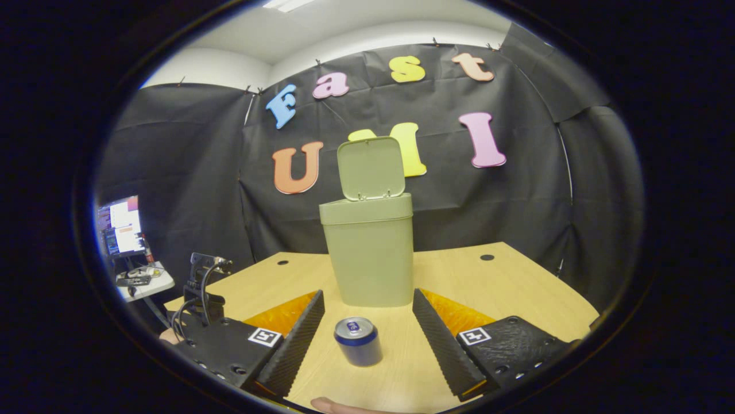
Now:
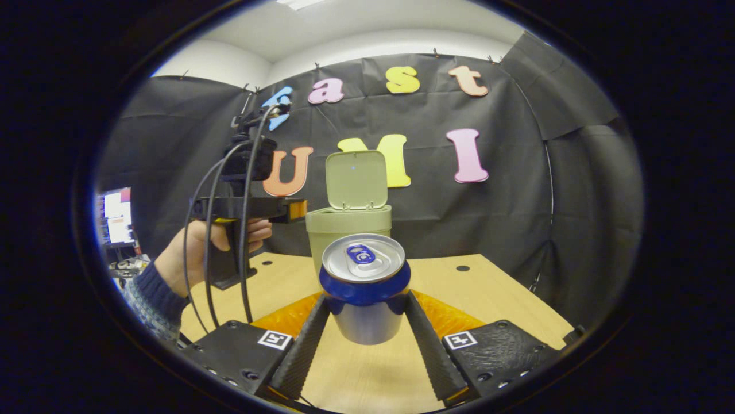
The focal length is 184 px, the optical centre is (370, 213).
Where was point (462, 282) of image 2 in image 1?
[487, 271]
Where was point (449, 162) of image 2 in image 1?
[464, 147]
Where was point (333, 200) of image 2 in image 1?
[348, 191]
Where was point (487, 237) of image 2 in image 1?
[510, 224]
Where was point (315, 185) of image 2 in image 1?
[328, 179]
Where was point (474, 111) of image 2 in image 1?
[483, 95]
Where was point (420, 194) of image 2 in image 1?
[437, 182]
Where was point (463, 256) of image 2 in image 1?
[487, 244]
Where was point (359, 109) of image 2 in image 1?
[366, 100]
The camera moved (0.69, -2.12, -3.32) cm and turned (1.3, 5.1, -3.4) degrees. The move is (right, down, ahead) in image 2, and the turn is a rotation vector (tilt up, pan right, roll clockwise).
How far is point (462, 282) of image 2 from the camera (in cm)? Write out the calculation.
Same point in image 1: (487, 271)
Lens distortion: too large to triangulate
Depth by eye ≈ 51.7 cm
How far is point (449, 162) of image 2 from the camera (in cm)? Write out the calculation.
Same point in image 1: (464, 147)
Lens distortion: too large to triangulate
Depth by eye ≈ 75.9 cm
